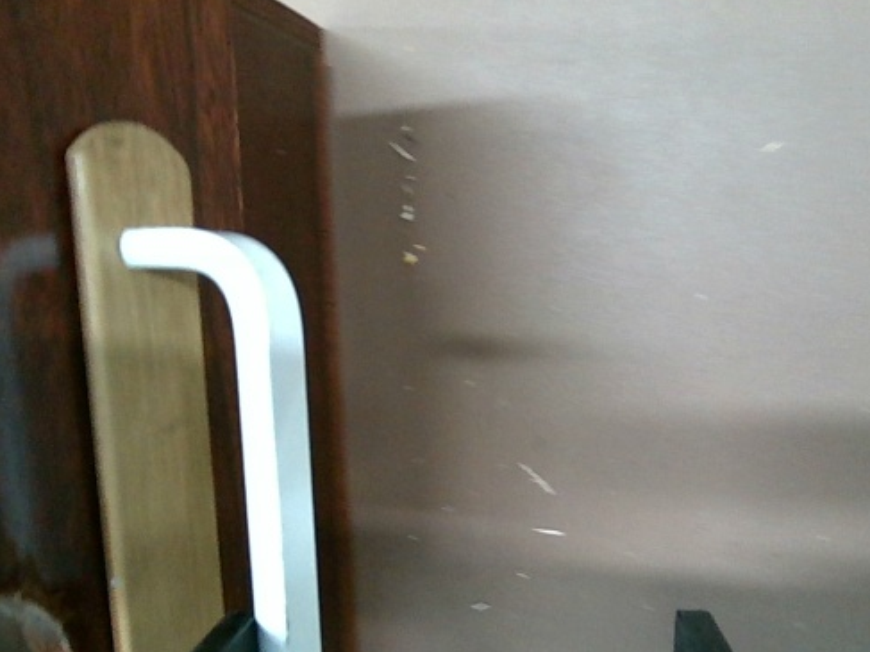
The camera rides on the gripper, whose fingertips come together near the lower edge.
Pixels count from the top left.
1. how much to move the arm left or right and up or down so it lines up with the white bar handle
(in centimetres) Tell me briefly.
Just 3.9 centimeters to the left and 8.2 centimeters up.
2. Compute the depth of the white bar handle in camera coordinates. (in centimetres) Answer in a sentence.
That's 13.0 centimeters.
